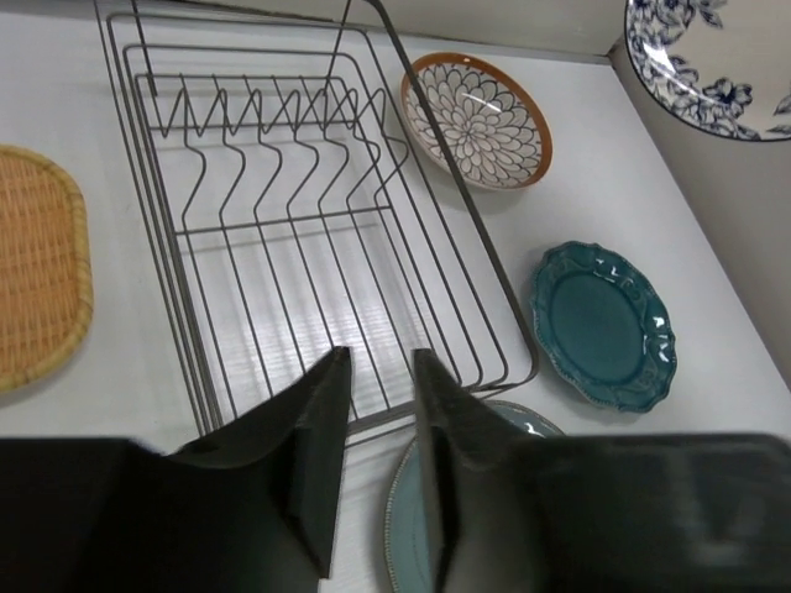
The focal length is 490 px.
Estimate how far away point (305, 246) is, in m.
0.46
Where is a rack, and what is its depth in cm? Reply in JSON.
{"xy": [303, 235], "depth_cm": 46.2}
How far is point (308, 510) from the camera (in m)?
0.09
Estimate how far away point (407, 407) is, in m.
0.42
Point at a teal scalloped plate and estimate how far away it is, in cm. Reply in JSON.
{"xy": [600, 315], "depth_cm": 56.2}
